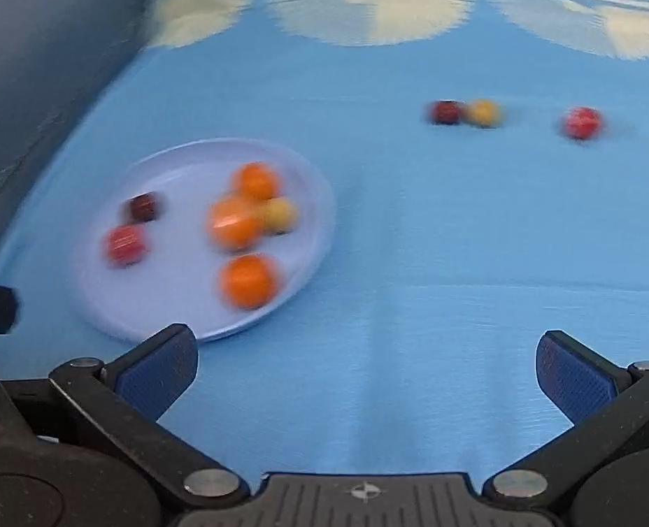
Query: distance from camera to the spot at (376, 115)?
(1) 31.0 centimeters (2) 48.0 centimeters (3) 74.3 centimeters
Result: 2
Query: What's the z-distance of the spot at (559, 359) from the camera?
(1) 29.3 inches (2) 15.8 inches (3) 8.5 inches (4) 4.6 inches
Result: 4
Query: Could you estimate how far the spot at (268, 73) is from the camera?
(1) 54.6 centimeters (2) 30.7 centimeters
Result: 1
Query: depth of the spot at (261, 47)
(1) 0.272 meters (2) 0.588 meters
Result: 2
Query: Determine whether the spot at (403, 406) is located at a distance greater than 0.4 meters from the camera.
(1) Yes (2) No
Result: 2
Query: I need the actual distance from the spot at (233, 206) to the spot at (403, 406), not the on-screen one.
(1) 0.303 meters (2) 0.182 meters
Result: 2
